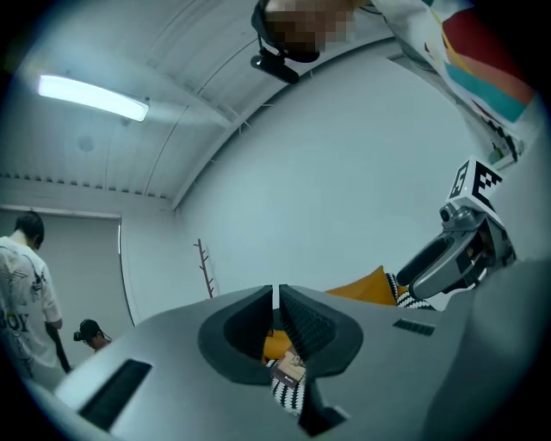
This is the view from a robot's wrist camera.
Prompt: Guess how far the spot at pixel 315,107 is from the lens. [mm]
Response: Its depth is about 1101 millimetres.

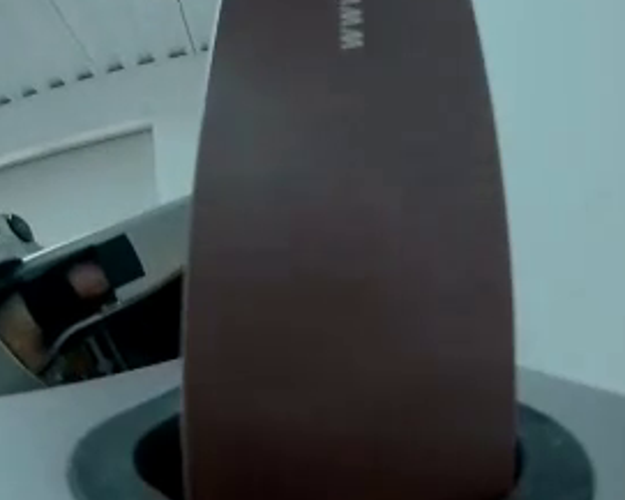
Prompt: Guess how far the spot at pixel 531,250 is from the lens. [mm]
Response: Its depth is about 604 millimetres.

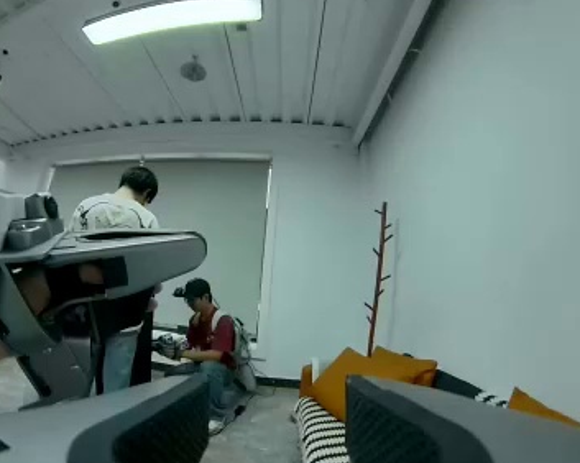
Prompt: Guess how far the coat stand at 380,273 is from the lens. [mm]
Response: Its depth is about 1765 millimetres.

